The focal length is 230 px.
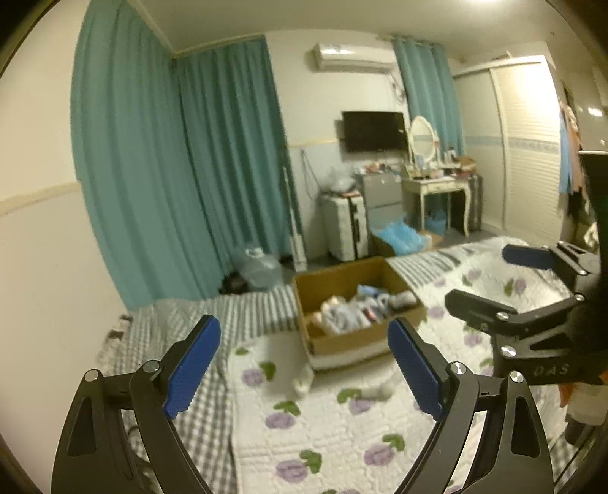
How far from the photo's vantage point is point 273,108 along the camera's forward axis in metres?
1.921

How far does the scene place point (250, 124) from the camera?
195.2cm

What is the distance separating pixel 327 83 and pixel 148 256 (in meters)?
2.181

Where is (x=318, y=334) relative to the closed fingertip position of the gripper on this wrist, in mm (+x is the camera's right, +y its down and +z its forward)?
(35, 135, 351)

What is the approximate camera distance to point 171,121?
4.801 feet

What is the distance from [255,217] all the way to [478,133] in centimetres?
284.1

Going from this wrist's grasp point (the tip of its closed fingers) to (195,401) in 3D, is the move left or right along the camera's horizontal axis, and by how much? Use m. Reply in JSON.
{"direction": "left", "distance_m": 0.188}

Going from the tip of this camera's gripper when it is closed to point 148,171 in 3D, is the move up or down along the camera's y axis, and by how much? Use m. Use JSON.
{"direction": "up", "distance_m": 0.511}

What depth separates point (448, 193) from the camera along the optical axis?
7.697ft

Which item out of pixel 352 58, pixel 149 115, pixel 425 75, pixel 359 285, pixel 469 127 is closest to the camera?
pixel 359 285

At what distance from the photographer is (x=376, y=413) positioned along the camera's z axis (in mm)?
320

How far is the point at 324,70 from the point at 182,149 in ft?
5.163

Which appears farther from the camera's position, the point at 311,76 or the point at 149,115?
the point at 311,76

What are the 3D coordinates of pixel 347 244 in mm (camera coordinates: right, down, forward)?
(405, -101, 2052)

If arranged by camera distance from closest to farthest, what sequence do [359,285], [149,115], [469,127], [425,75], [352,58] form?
1. [359,285]
2. [149,115]
3. [352,58]
4. [425,75]
5. [469,127]

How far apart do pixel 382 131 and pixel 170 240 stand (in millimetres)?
2156

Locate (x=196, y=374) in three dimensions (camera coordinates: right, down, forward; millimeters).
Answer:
(-45, 51, 84)

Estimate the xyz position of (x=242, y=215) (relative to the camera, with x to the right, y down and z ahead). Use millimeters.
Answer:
(-588, -399, 2247)

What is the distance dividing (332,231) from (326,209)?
0.214m

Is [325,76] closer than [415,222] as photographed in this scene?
Yes

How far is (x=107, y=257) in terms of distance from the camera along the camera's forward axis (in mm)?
653

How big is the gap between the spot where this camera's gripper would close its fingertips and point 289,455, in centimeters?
30.3

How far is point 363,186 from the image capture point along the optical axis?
1.912 meters

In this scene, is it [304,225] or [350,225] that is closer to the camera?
[350,225]

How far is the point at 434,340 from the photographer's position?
16.51 inches

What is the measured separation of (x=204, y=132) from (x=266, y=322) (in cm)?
205.2

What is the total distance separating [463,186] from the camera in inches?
79.45
